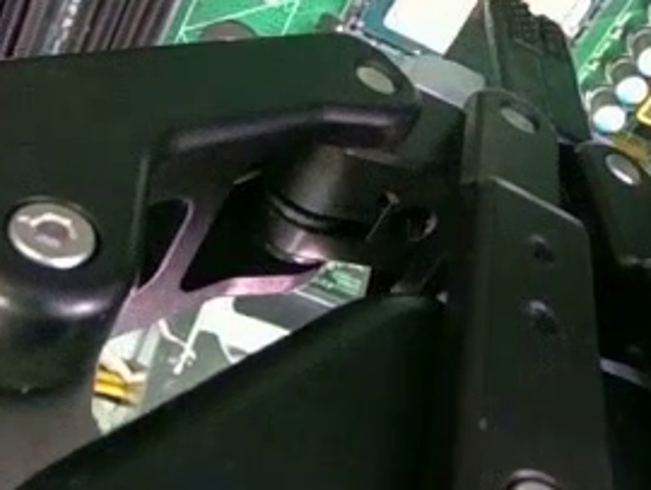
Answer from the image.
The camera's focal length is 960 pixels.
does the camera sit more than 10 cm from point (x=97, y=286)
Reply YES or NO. NO
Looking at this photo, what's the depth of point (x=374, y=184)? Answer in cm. 10.8
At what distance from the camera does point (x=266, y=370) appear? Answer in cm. 7.6
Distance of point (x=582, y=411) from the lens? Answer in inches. 2.9
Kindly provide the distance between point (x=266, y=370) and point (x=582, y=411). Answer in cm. 2.5
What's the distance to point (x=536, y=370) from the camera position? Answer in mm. 77
